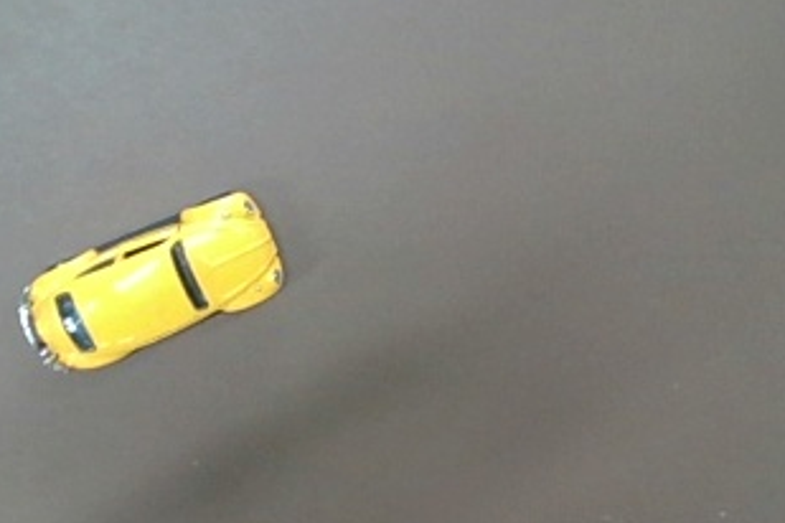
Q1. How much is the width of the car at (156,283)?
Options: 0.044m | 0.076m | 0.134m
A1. 0.044m

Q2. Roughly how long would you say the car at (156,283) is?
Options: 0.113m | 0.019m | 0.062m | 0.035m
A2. 0.113m

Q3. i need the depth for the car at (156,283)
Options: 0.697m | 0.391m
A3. 0.391m

